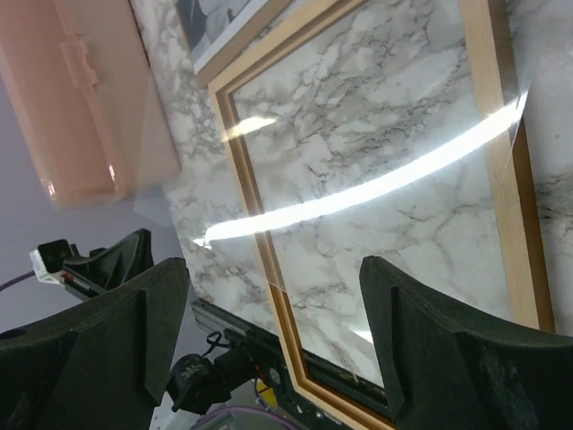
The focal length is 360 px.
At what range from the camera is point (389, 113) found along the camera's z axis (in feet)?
0.899

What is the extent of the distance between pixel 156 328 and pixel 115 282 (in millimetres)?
363

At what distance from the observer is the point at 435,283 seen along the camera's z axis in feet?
0.938

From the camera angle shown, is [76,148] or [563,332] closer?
[563,332]

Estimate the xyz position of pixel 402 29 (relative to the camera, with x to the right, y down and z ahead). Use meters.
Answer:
(0.080, -0.127, 0.245)

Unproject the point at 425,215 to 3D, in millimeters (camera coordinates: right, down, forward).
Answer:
(107, 0, 275)

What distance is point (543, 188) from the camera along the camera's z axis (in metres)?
0.205

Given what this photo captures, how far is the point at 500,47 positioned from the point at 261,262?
1.293ft

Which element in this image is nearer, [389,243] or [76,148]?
[389,243]

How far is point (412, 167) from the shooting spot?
272mm

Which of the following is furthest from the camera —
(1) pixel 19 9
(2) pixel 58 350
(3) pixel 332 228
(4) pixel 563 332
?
(1) pixel 19 9

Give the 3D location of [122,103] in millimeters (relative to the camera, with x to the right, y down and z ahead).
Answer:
(-273, -185, 596)

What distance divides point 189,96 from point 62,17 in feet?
0.769

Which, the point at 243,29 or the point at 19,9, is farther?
the point at 19,9

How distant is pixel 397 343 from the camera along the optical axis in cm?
10.2

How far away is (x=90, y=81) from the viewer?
0.564 metres

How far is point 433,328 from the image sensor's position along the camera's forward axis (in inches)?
3.01

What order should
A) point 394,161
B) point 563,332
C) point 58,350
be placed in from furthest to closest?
point 394,161, point 563,332, point 58,350

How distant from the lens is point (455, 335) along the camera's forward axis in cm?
6.8

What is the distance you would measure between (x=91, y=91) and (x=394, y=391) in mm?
625

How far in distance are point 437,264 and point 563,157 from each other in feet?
0.382

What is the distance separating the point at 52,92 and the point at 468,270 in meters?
0.614

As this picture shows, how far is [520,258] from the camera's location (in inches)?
8.19
